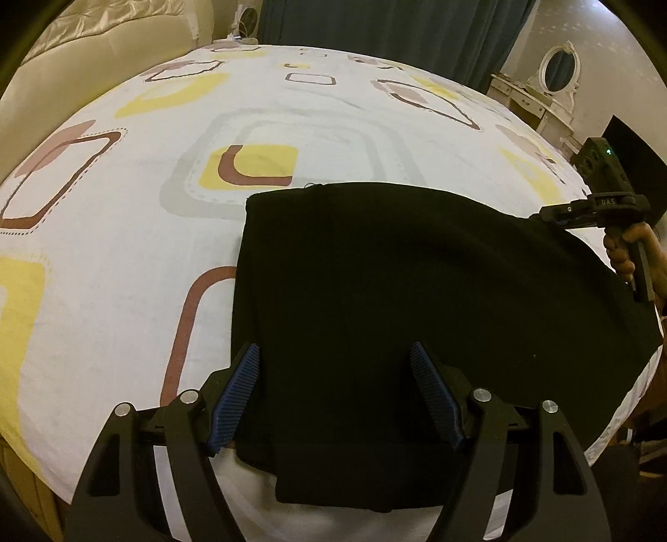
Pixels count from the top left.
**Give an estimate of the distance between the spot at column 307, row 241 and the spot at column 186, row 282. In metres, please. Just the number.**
0.076

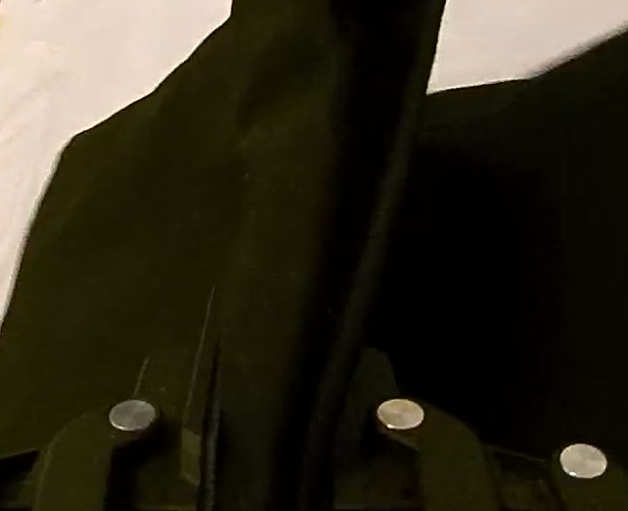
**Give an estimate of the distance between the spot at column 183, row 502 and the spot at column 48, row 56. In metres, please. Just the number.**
0.612

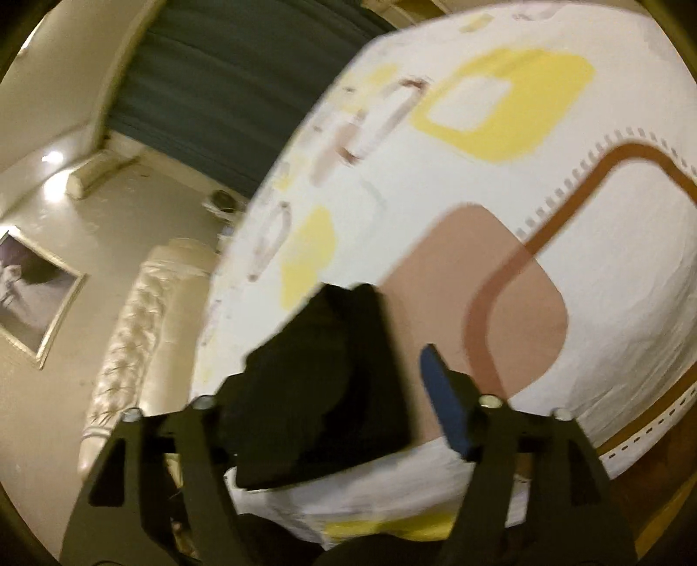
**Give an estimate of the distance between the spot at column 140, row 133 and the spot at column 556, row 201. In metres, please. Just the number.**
3.682

